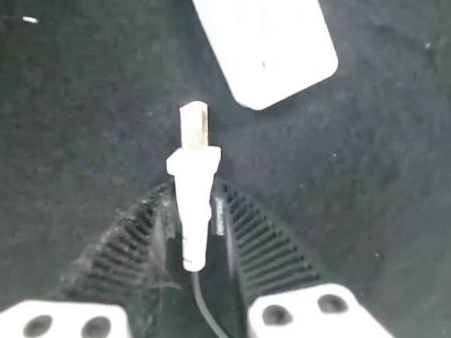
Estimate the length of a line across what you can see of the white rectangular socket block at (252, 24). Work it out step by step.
True size ≈ 3.4 cm
Endpoints: (209, 40), (318, 1)
Apparent size = √((318 − 209)² + (40 − 1)²) = 116 px
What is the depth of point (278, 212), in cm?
13.2
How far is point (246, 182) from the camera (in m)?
0.127
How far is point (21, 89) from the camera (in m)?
0.106
